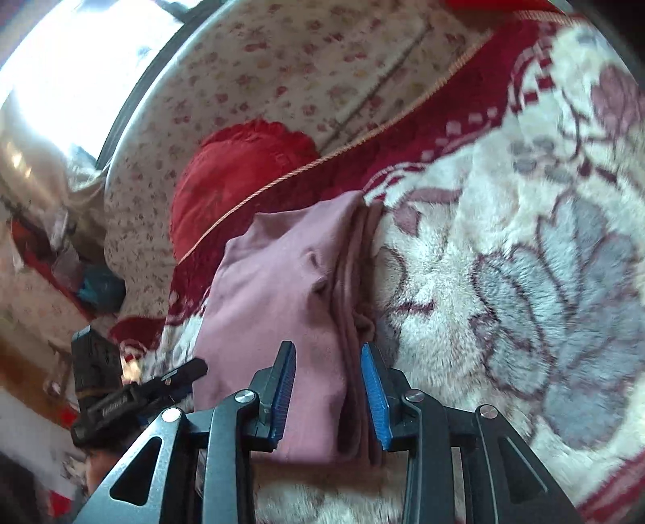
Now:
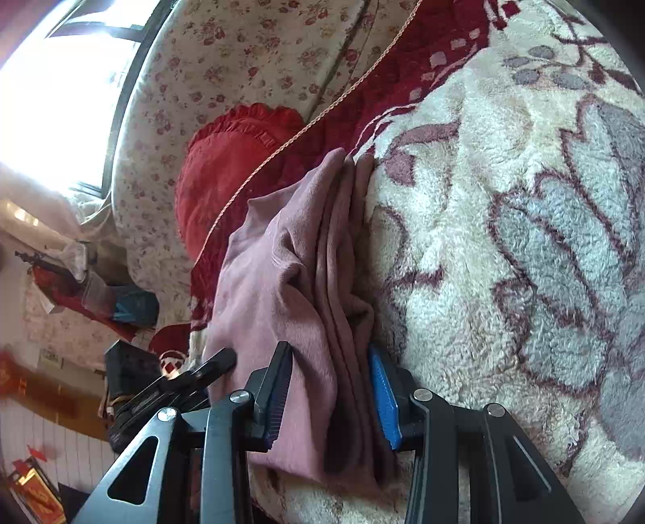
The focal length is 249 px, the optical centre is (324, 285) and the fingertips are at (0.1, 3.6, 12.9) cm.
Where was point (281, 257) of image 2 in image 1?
[308, 271]
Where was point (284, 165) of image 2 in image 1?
[294, 188]
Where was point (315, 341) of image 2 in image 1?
[328, 346]
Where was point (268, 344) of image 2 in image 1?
[271, 346]
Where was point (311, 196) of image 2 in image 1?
[338, 225]
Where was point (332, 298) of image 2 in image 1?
[347, 312]
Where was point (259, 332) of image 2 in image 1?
[262, 335]
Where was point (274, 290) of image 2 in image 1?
[292, 298]
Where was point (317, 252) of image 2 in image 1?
[336, 272]
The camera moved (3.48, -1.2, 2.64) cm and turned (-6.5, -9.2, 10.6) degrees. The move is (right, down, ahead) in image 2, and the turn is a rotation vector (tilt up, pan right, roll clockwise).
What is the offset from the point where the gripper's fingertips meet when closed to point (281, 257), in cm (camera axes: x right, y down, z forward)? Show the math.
Match in image 1: (308, 271)
Lens distortion: small
Corrected for the turn = (308, 271) rotated by (6.5, 9.2, -10.6) degrees = (343, 242)
Parallax in x = 343 - 281 = 62 px
Pixels from centre = 343 - 324 = 19 px
Depth = (focal length * move right - pixels from centre * move ahead) / parallax = (249 * 3.48 - 19 * 2.64) / 62 = (866.52 - 50.16) / 62 = 816.36 / 62 = 13.2 cm
Right of the camera = (x - centre x) * depth / focal length = (281 - 324) * 13.2 / 249 = -2.3 cm
Down from the camera = (y - centre y) * depth / focal length = (257 - 285) * 13.2 / 249 = -1.5 cm
Offset = (right, down, depth) - fingertips = (-2.3, -1.5, 13.2) - (0.1, 3.6, 12.9) = (-2.4, -5.1, 0.3) cm
Would closing now pinch that exact spot? no
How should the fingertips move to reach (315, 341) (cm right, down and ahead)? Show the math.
Match in image 1: (328, 346)
Lens distortion: small
Corrected for the turn = (328, 346) rotated by (6.5, 9.2, -10.6) degrees = (376, 312)
Parallax in x = 376 - 315 = 61 px
Pixels from centre = 376 - 324 = 52 px
Depth = (focal length * move right - pixels from centre * move ahead) / parallax = (249 * 3.48 - 52 * 2.64) / 61 = (866.52 - 137.28) / 61 = 729.24 / 61 = 12.0 cm
Right of the camera = (x - centre x) * depth / focal length = (315 - 324) * 12.0 / 249 = -0.4 cm
Down from the camera = (y - centre y) * depth / focal length = (341 - 285) * 12.0 / 249 = 2.7 cm
Offset = (right, down, depth) - fingertips = (-0.4, 2.7, 12.0) - (0.1, 3.6, 12.9) = (-0.5, -0.9, -0.9) cm
Would closing now pinch that exact spot? maybe
